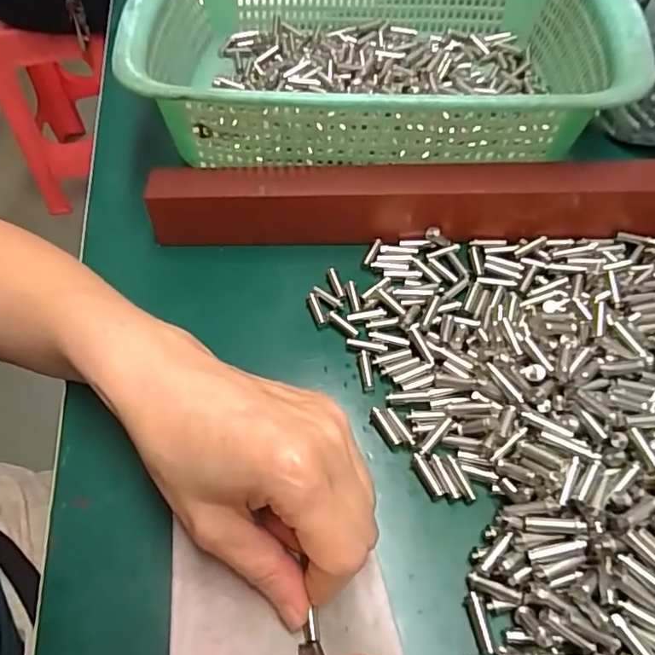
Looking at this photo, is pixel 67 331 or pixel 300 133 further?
pixel 300 133

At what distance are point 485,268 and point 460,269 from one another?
0.045 feet

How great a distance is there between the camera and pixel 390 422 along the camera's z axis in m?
0.253

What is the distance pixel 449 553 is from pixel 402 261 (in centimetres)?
16.0

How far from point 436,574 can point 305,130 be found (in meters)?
0.237

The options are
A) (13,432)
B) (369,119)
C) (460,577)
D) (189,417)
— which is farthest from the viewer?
(13,432)

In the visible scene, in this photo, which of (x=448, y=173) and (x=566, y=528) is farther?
(x=448, y=173)

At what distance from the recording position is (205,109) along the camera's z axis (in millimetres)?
302

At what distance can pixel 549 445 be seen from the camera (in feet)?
0.751

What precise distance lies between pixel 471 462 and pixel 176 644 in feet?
0.467

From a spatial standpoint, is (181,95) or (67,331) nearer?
(67,331)

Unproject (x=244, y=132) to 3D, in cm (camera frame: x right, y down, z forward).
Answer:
(-4.9, -11.2, 31.4)

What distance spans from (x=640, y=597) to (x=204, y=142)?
30.5 centimetres

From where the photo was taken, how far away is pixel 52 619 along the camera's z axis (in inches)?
8.00

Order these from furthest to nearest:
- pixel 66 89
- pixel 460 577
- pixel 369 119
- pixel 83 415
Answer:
pixel 66 89 → pixel 369 119 → pixel 83 415 → pixel 460 577

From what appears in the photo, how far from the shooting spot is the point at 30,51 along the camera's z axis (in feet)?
3.846

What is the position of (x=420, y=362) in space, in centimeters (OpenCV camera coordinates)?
(4.6, 1.8, 27.2)

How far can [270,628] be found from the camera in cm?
20.1

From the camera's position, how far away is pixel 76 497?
0.233 metres

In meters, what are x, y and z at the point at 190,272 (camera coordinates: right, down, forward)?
(-0.083, -0.033, 0.321)

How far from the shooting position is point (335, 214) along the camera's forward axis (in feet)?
1.029

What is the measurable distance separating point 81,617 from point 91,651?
0.013 m

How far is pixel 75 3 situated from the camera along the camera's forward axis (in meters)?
1.045
